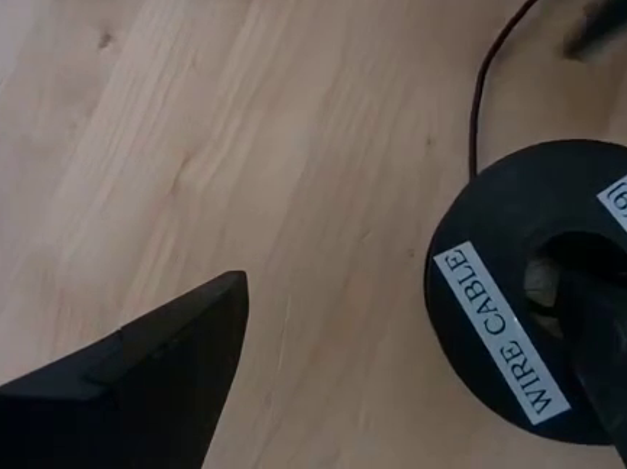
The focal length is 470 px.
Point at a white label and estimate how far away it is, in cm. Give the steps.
Position in the image: (543, 401)
Edge pixels: (450, 250), (552, 417)
Size in the image = √((552 − 450)² + (417 − 250)²) = 196 px
Physical size ≈ 4.2 cm
Depth = focal length × physical size ÷ size in the image = 470 × 4.2 ÷ 196 = 10.1 cm
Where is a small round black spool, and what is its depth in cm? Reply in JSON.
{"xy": [526, 213], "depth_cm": 10.9}
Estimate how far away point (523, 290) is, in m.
0.105
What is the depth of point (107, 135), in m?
0.170
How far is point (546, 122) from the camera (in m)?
0.145
